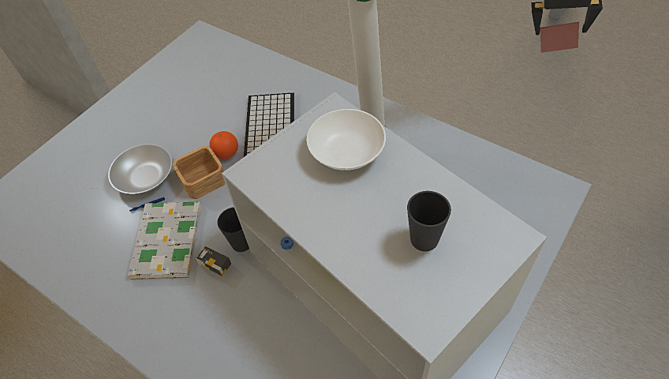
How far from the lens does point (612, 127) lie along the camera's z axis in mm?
2504

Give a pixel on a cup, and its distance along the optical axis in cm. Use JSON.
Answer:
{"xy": [232, 226], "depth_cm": 123.2}

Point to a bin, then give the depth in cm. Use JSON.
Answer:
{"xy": [198, 169], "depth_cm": 138.9}

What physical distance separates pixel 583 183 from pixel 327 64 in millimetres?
1830

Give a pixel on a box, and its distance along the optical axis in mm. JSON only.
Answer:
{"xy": [213, 260], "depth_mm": 1195}

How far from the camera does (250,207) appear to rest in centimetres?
111.0

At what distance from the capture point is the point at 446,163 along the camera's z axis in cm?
135.7

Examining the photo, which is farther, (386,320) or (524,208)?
(524,208)

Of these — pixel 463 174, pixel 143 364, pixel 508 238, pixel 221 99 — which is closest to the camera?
pixel 508 238

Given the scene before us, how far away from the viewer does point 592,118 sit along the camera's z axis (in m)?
2.546

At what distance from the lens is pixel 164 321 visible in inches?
45.20

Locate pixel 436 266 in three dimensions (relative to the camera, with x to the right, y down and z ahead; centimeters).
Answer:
(16.3, 12.2, 85.6)

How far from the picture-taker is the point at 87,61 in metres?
2.337

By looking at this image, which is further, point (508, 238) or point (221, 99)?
point (221, 99)

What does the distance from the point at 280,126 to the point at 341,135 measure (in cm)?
44.9

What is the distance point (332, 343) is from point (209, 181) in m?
0.500

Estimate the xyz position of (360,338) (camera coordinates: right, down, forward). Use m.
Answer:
(0.054, 0.302, 1.093)

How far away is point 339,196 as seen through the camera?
948 mm

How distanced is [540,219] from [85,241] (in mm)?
1071

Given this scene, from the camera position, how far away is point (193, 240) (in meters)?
1.250
